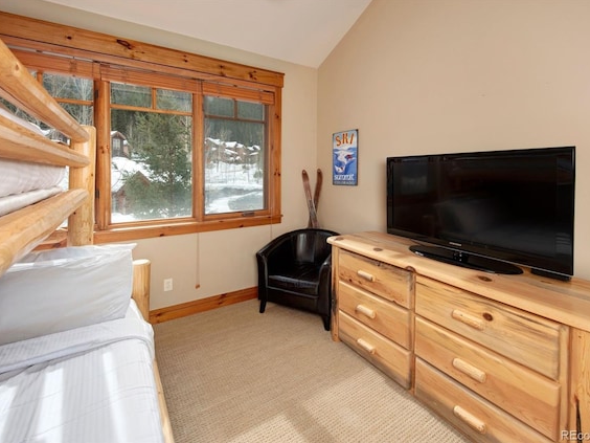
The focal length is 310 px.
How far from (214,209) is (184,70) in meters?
1.28

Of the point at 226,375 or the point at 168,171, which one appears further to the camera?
the point at 168,171

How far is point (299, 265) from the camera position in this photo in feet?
10.2

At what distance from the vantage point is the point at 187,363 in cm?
217

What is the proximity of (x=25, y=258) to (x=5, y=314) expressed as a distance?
0.39 metres

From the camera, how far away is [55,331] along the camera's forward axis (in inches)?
51.2

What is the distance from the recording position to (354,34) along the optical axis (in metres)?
2.99

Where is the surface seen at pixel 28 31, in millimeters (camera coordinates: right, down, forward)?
(-1817, -1292, 2102)

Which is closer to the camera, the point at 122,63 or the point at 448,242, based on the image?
the point at 448,242

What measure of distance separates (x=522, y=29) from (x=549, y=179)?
3.24 feet

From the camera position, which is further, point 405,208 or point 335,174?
point 335,174

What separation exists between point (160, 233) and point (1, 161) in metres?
1.98

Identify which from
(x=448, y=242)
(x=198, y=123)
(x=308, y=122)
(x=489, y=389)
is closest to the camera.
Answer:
(x=489, y=389)

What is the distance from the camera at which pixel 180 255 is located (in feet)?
9.35

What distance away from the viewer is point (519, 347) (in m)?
1.33

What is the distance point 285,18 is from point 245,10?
1.22 ft

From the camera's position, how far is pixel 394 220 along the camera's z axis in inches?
93.8

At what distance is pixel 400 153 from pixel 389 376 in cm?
170

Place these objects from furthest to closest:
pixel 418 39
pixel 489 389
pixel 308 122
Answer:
pixel 308 122 → pixel 418 39 → pixel 489 389

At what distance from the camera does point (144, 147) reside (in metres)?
2.68

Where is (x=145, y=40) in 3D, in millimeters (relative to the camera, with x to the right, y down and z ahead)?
(-1232, -1495, 2549)

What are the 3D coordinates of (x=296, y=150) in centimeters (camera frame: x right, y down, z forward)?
(2, -79, 343)

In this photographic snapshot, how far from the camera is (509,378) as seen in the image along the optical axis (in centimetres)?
137
